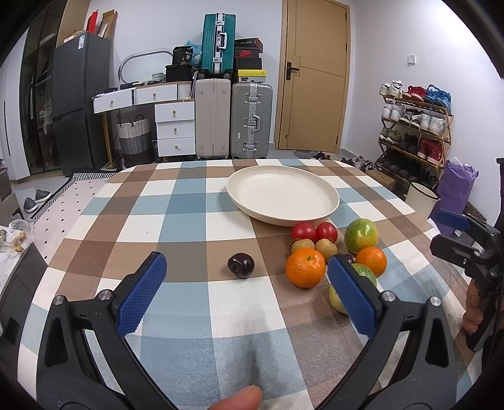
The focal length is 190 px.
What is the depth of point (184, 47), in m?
1.379
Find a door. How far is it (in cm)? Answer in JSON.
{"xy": [314, 76], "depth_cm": 209.9}
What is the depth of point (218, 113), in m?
1.728
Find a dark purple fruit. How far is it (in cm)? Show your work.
Position in the image: (241, 266)
Opposite edges: (231, 256), (252, 273)
Apparent size = √((252 − 231)² + (273 − 256)²) = 27 px
Actual size ≈ 3.3 cm
Distance = focal length × actual size ÷ apparent size = 190 × 3.3 ÷ 27 = 23.2 cm
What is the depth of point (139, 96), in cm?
141.8
